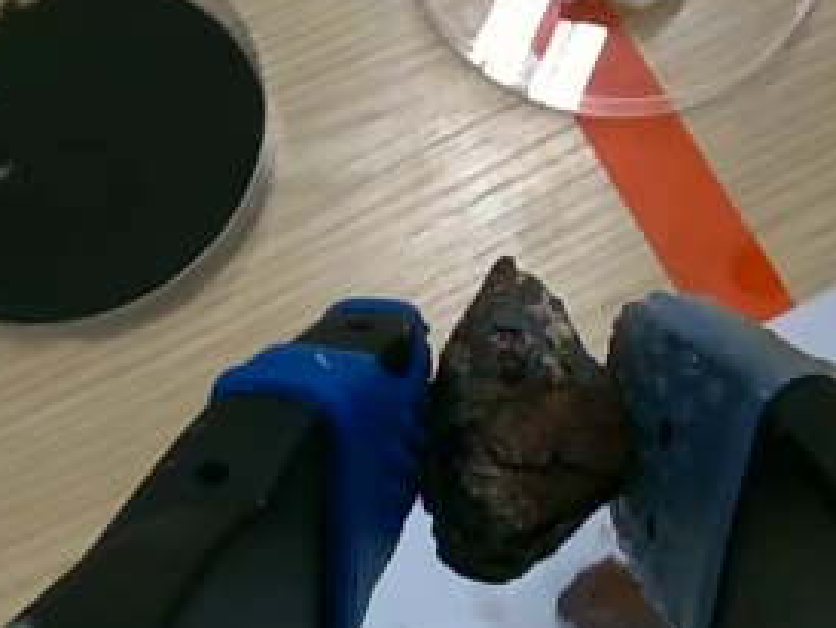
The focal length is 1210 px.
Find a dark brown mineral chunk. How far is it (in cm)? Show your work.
Location: (526, 413)
Edge pixels: (425, 497), (588, 350)
Span in pixels = sqrt((588 - 425)^2 + (497 - 350)^2) = 219 px
True span: about 2.7 cm
Depth = focal length * true span / span in pixels = 1210 * 2.7 / 219 = 14.9 cm
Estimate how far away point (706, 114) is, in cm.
25.3
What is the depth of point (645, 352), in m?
0.14
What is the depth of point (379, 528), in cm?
13.6
